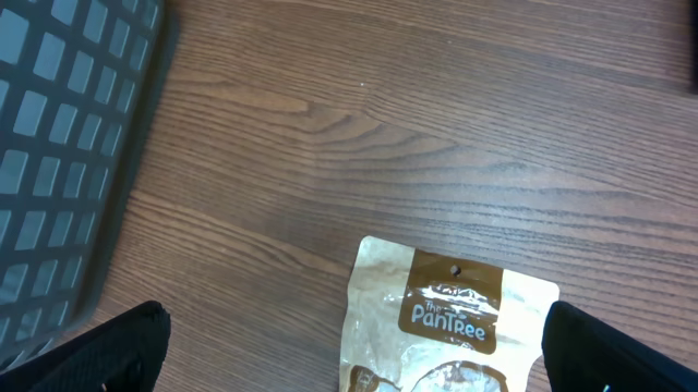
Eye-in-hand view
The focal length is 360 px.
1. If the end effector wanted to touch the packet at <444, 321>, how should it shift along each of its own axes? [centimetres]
right: 7.1, down: 12.8, forward: 12.6
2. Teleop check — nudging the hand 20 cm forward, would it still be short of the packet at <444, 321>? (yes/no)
No.
